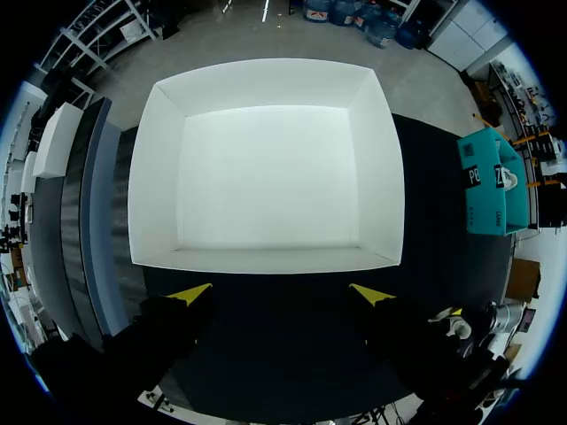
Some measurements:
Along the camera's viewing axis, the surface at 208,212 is 0.35 meters out.
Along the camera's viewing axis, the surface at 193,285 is 0.35 meters out.
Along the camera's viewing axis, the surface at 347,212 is 0.35 meters out.
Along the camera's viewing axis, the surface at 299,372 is 0.35 meters out.
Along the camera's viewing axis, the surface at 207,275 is 0.35 meters out.
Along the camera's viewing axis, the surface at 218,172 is 0.35 meters out.
